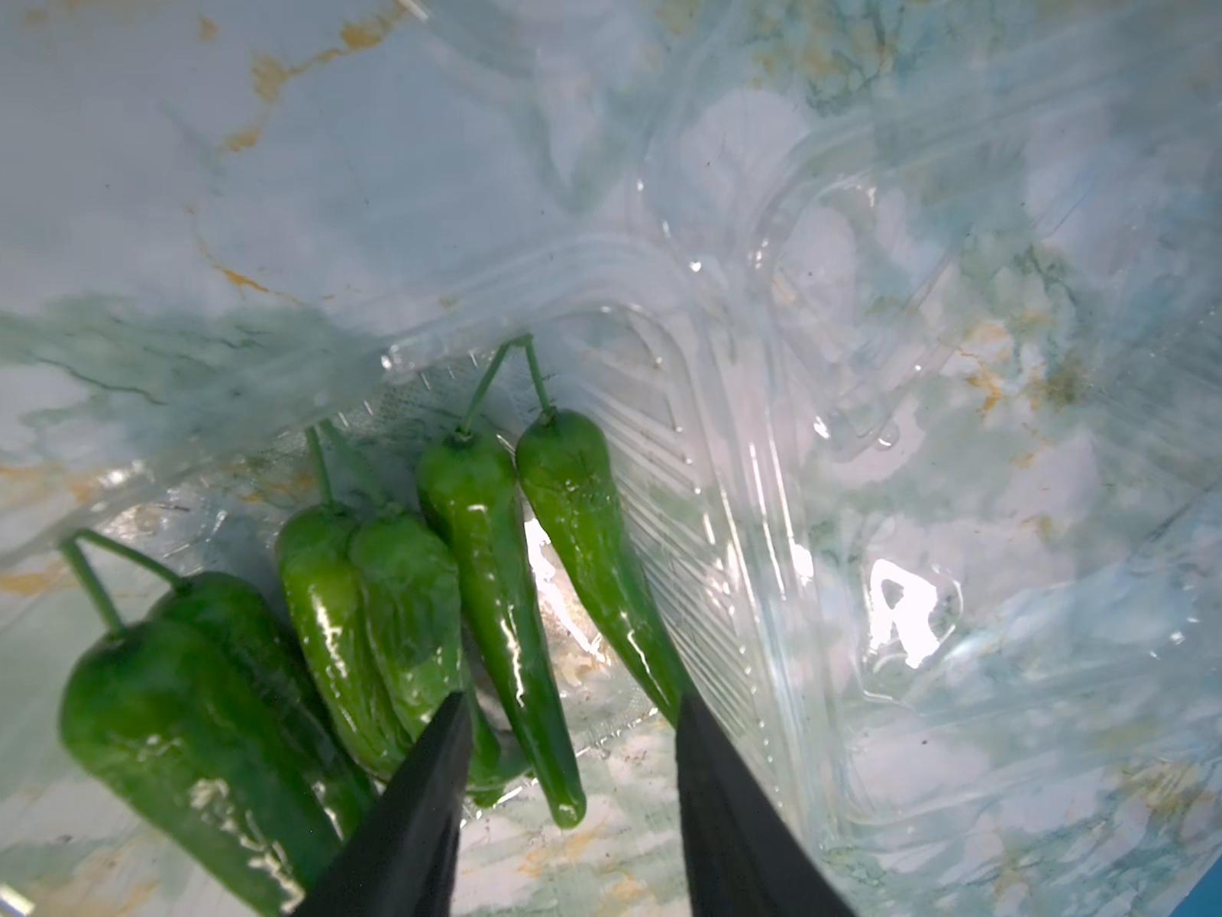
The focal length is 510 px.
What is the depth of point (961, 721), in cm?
23.9
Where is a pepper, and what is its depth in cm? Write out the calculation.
Pixel: (566, 479)
Edge pixels: (530, 368), (647, 695)
Size in the image = √((647 − 530)² + (695 − 368)²) = 347 px
True size ≈ 8.6 cm
Distance = focal length × true size / size in the image = 510 × 8.6 / 347 = 12.6 cm
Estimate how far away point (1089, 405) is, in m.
0.193
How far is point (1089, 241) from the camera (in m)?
0.167
